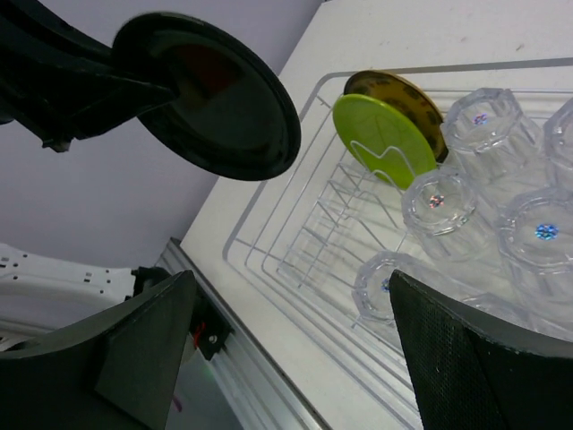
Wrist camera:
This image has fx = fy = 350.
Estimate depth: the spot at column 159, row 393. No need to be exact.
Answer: 10 cm
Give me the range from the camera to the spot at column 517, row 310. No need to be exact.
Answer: 23 cm
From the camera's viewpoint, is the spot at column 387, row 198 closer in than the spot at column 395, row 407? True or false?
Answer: false
